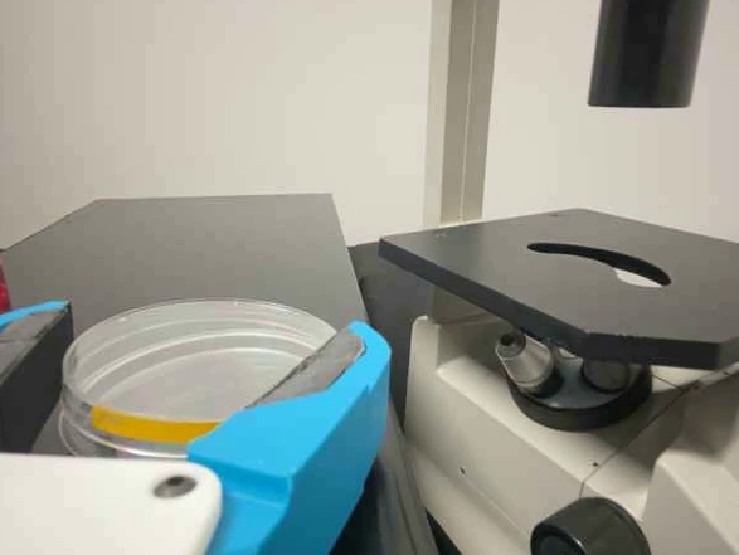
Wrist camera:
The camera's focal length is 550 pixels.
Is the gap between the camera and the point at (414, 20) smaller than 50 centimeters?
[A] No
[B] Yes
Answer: A
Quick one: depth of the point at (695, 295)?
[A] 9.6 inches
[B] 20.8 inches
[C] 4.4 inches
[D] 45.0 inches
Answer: A
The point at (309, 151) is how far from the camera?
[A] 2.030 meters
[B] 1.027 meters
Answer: B
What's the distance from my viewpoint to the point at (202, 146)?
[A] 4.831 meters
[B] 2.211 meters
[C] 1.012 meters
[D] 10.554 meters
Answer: C
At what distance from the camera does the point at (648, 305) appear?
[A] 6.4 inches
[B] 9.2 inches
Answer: B
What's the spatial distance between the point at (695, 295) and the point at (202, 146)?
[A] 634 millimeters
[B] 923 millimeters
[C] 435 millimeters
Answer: B
